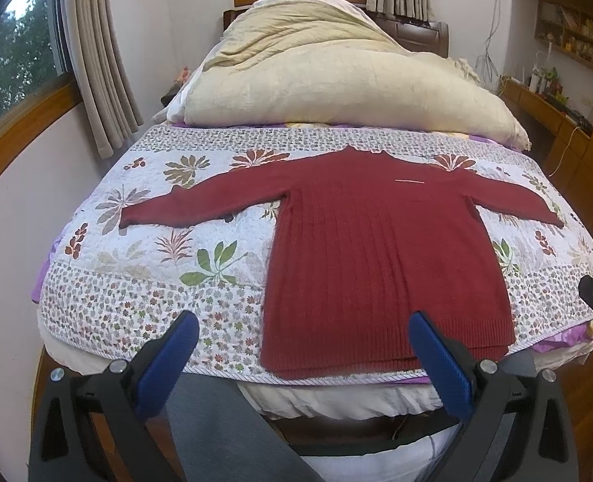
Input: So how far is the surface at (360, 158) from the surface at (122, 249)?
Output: ~64.5 cm
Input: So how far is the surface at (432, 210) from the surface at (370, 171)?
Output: ~19.6 cm
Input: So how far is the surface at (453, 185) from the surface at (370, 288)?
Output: ~41.4 cm
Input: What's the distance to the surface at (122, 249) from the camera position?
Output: ~43.4 cm
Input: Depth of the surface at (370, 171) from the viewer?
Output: ~62.7 cm
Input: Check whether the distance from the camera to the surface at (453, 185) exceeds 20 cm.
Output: Yes
